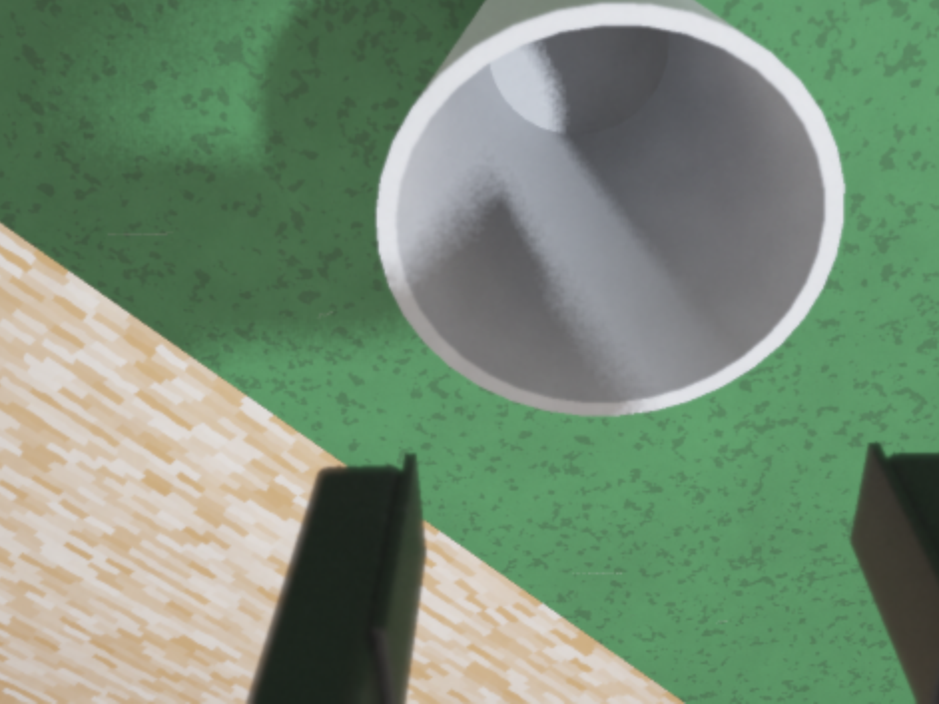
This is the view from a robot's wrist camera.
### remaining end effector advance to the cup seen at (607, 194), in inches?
4.8

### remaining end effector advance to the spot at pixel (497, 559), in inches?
6.4

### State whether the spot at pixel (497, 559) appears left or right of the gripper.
left

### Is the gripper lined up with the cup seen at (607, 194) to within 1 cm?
No.

